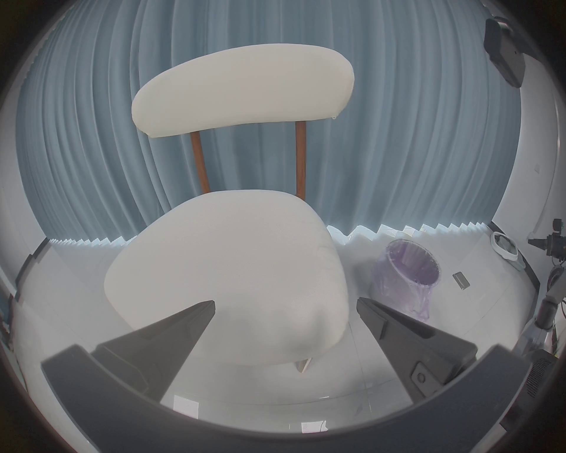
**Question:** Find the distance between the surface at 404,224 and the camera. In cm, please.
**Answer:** Somewhere near 85.9 centimeters.

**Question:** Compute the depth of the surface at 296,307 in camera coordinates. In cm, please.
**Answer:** Depth: 15.3 centimeters.

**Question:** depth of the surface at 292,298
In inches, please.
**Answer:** 6.3 inches.

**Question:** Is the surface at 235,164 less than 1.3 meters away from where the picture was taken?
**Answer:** yes

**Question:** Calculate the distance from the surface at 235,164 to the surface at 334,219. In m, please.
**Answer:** That's roughly 0.633 meters.

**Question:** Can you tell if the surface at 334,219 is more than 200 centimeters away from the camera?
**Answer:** no

